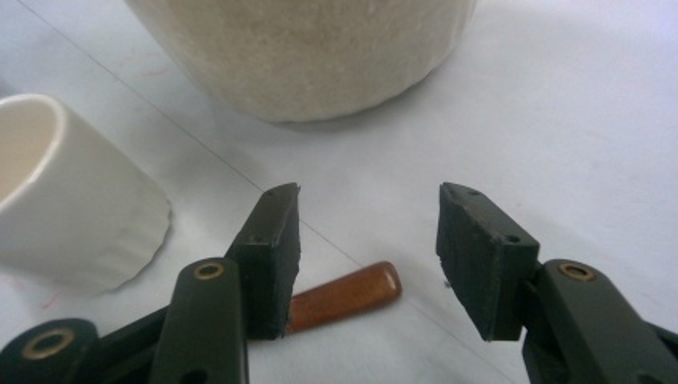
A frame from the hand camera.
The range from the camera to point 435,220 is 14.7 centimeters.
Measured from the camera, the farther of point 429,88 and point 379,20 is point 429,88.
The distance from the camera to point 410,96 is 18.5 centimeters.
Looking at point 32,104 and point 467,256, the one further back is point 32,104.
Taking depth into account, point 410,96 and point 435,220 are 7.3 centimeters apart.
